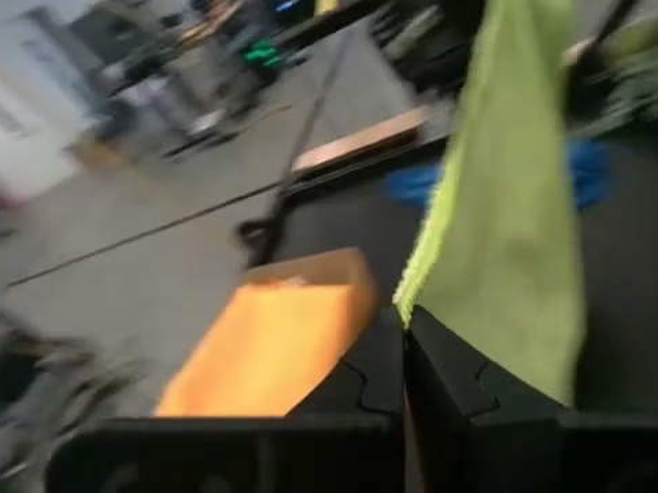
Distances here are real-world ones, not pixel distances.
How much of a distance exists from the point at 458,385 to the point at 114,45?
510.9cm

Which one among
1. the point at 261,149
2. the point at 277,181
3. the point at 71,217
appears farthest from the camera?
the point at 71,217

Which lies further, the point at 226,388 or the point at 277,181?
the point at 277,181

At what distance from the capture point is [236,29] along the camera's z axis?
16.027 feet

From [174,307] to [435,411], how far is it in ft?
9.373

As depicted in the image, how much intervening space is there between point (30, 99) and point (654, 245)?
19.585 feet

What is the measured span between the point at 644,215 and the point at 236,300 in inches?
18.61

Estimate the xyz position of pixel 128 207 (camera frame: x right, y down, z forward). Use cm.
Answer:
(-202.6, -39.5, 464.7)

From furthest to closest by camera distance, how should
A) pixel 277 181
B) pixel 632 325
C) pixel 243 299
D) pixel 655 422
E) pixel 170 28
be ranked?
pixel 170 28 → pixel 277 181 → pixel 243 299 → pixel 632 325 → pixel 655 422

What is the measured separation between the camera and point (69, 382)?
273.2 cm

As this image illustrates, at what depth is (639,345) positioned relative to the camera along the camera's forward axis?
0.340 metres

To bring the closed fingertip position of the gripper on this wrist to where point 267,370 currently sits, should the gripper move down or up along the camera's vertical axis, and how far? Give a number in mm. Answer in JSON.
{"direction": "down", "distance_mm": 113}

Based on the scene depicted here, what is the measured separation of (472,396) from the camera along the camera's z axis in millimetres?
62

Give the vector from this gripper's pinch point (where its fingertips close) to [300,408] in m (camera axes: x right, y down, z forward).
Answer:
(-0.022, 0.002, -0.048)

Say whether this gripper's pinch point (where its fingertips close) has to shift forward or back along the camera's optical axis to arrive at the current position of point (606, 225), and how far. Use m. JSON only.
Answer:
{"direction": "forward", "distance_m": 0.328}

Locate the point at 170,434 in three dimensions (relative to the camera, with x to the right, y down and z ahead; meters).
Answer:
(-0.013, 0.015, 0.036)

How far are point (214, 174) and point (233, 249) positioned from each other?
4.578 feet

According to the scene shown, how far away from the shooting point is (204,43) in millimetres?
4778

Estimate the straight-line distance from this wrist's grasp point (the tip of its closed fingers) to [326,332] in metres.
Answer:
0.368

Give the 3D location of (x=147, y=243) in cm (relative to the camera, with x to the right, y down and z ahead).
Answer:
(-147.6, -2.6, 373.4)

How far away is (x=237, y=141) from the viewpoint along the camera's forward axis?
14.443 ft

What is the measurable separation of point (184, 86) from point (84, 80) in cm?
106.1

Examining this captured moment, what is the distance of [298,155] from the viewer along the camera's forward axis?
10.721ft

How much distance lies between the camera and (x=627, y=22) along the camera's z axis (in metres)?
0.533

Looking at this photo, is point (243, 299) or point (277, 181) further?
point (277, 181)

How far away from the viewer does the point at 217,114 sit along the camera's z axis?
16.039 ft

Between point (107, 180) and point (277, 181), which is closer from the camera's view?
point (277, 181)
